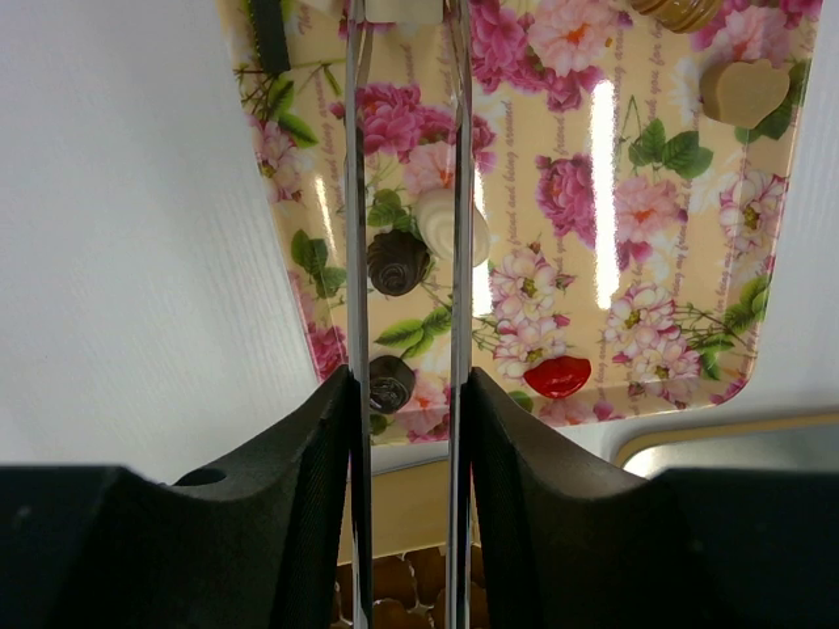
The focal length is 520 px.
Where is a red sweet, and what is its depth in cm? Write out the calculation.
Location: (560, 376)
Endpoints: (530, 385), (590, 370)
Apparent size = sqrt((590 - 530)^2 + (385 - 370)^2) = 62 px
Actual size: about 3.1 cm
Distance from the camera = focal length * actual size / apparent size = 520 * 3.1 / 62 = 26.0 cm
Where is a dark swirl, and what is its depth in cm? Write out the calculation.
Location: (397, 256)
Endpoints: (398, 231), (398, 295)
Apparent size = 295 - 231 = 64 px
Actual size: about 2.8 cm
Distance from the camera = focal length * actual size / apparent size = 520 * 2.8 / 64 = 22.8 cm
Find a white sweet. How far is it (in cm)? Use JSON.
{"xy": [435, 206], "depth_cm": 21.9}
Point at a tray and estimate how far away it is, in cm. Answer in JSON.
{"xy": [633, 209], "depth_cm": 22.6}
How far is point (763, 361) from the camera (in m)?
0.266
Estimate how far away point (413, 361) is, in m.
0.262
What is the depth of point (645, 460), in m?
0.294
